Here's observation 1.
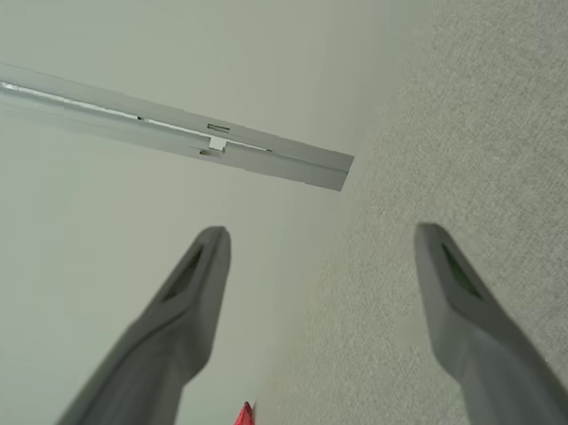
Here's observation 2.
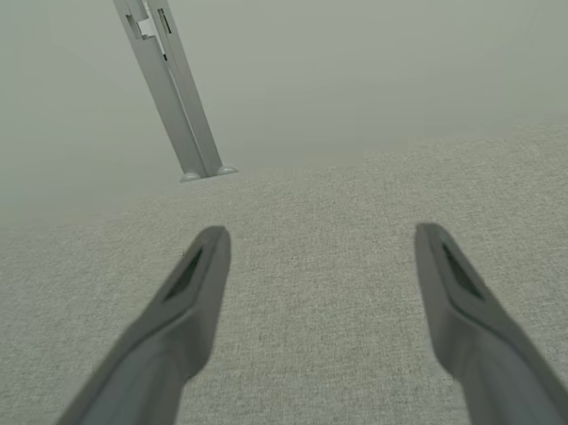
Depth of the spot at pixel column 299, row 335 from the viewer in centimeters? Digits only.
26.1
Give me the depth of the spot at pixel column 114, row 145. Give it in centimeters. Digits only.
80.6
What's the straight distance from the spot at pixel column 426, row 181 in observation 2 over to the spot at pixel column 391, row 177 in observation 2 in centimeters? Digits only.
3.3
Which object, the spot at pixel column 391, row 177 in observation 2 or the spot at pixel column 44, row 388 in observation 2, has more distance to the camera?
spot at pixel column 391, row 177 in observation 2
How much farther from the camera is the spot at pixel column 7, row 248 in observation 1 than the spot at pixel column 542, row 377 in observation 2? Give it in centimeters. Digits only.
79.7
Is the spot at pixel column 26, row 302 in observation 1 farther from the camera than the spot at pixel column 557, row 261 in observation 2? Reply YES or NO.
YES
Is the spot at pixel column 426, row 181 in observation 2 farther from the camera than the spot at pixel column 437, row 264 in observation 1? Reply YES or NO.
YES
